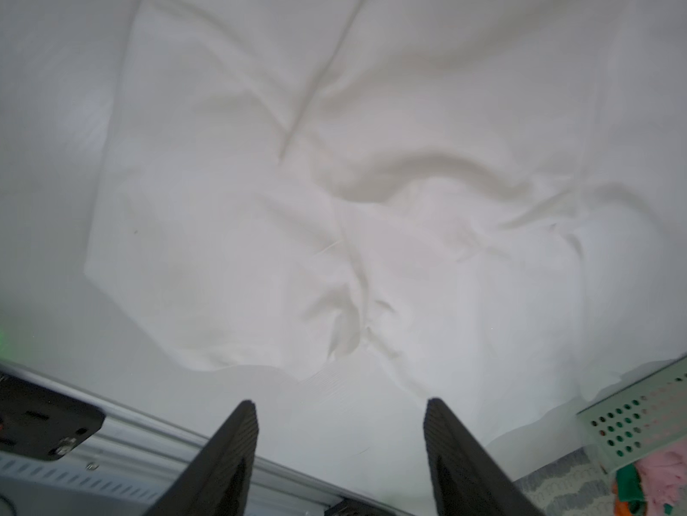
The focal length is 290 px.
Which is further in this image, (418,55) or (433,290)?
(433,290)

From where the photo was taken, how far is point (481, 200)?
219mm

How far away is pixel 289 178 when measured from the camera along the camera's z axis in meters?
0.178

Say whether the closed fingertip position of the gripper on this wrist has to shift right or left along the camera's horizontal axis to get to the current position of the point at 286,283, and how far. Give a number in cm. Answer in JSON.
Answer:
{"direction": "left", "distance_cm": 4.3}

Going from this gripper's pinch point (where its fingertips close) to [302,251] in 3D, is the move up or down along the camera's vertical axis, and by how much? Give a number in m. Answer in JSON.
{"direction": "up", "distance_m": 0.053}

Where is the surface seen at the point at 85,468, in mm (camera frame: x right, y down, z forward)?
(-254, 193, 286)

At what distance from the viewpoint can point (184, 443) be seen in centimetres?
30.8

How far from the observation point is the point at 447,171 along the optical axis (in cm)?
20.0

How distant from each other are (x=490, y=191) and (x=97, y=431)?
0.392m

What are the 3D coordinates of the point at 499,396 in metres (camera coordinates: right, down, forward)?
(0.217, 0.180, 0.407)

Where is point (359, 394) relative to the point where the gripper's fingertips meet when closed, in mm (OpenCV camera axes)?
(18, 95, 232)

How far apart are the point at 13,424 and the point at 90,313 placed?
0.119m

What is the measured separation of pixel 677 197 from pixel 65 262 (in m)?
0.488

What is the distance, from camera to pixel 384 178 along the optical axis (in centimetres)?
19.2

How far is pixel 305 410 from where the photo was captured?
0.322 meters

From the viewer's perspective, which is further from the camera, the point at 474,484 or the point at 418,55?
the point at 418,55

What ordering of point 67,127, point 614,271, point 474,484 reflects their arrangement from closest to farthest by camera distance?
1. point 474,484
2. point 67,127
3. point 614,271

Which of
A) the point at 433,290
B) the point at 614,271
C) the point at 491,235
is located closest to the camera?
the point at 491,235

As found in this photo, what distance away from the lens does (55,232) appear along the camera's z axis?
166mm

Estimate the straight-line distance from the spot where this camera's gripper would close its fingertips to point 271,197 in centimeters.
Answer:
12.9

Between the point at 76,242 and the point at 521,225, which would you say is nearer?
the point at 76,242

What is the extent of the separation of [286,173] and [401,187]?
78 millimetres

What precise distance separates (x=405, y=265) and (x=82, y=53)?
222 millimetres

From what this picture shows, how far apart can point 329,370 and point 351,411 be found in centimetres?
8.4

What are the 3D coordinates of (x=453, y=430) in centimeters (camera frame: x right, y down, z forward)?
(2.9, 4.3, 7.8)

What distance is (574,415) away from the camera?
523 mm

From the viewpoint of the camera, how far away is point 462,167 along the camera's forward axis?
200 mm
